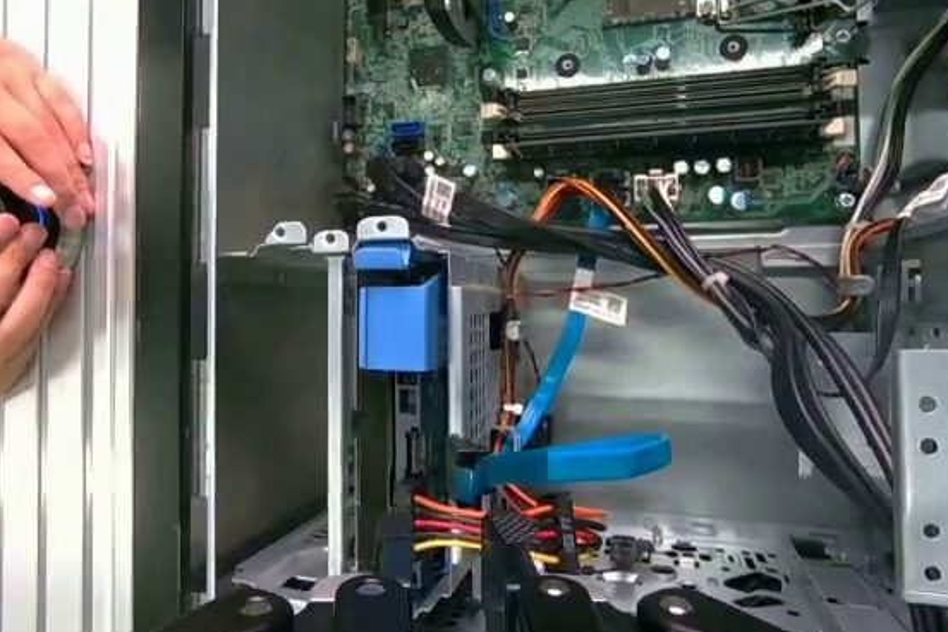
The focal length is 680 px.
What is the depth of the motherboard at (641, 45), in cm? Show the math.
True size ≈ 24.8 cm
Opposite edges: (347, 45), (862, 45)
Apparent size = 862 − 347 = 515 px
Distance from the camera = focal length × true size / apparent size = 680 × 24.8 / 515 = 32.7 cm
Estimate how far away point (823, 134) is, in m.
0.285
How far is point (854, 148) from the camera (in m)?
0.296
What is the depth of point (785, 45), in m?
0.307
